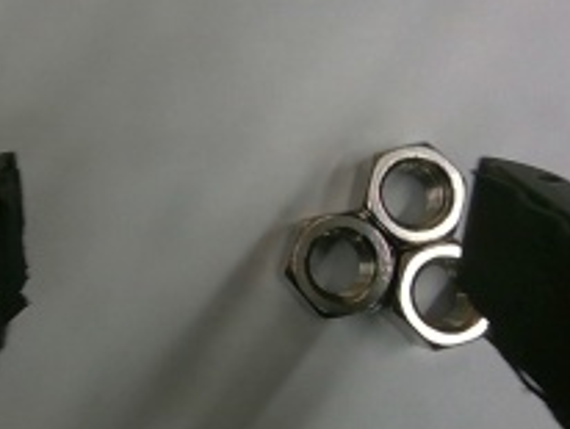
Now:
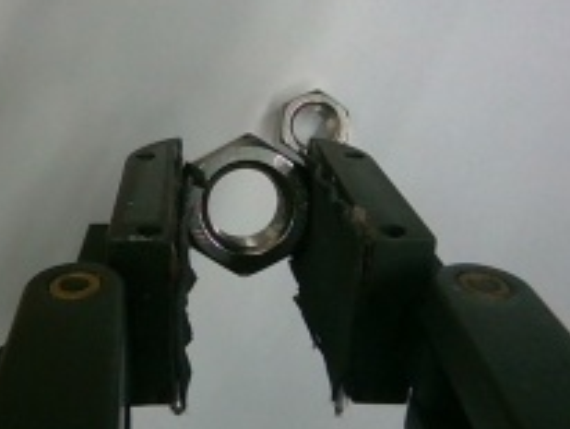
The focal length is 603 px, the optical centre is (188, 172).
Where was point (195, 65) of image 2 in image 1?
[248, 86]
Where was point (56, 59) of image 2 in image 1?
[61, 45]
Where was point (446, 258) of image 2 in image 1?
hidden
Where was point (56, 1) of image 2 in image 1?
out of view
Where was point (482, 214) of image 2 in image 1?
out of view
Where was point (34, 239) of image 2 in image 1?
out of view
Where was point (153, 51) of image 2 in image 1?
[195, 58]
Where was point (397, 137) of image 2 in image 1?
hidden
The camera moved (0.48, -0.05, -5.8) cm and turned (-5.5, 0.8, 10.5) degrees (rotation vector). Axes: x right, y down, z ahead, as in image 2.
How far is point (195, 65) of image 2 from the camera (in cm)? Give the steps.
In image 1: (248, 86)
Lens distortion: small
Corrected for the turn = (248, 86) rotated by (5.5, -0.8, -10.5) degrees = (218, 17)
Disparity in y = 17 − 65 = -48 px
Pixels from centre = 17 − 172 = -155 px
Depth = (focal length × move down − pixels from centre × move ahead) / disparity = (603 × (-0.05) − (-155) × (-5.8)) / (-48) = (-30.15 − 899) / (-48) = -929.15 / (-48) = 19.4 cm
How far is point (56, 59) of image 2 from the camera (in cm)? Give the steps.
In image 1: (61, 45)
Lens distortion: small
Corrected for the turn = (61, 45) rotated by (5.5, -0.8, -10.5) degrees = (22, 10)
Disparity in y = 10 − 59 = -49 px
Pixels from centre = 10 − 172 = -162 px
Depth = (focal length × move down − pixels from centre × move ahead) / disparity = (603 × (-0.05) − (-162) × (-5.8)) / (-49) = (-30.15 − 939.6) / (-49) = -969.75 / (-49) = 19.8 cm
